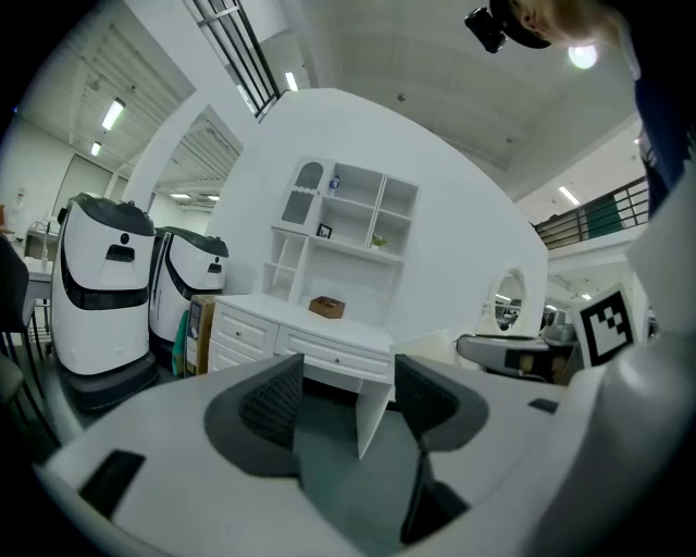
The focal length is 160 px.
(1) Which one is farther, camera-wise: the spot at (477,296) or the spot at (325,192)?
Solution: the spot at (477,296)
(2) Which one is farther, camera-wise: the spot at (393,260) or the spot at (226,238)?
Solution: the spot at (226,238)
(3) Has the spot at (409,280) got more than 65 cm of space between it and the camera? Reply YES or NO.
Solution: YES
